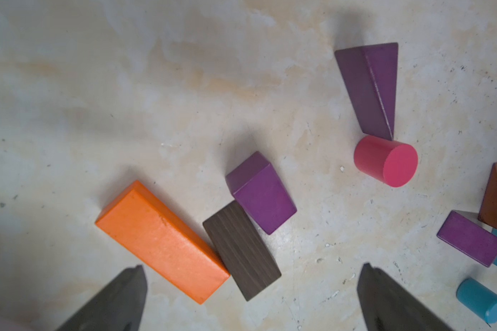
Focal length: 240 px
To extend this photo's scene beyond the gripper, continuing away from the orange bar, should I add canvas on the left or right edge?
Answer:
right
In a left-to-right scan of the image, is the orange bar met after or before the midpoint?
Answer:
before
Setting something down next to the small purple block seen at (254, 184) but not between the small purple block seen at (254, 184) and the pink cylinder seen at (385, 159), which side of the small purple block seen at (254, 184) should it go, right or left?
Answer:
left
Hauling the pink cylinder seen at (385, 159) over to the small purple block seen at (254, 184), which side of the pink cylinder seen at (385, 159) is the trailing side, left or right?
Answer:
right
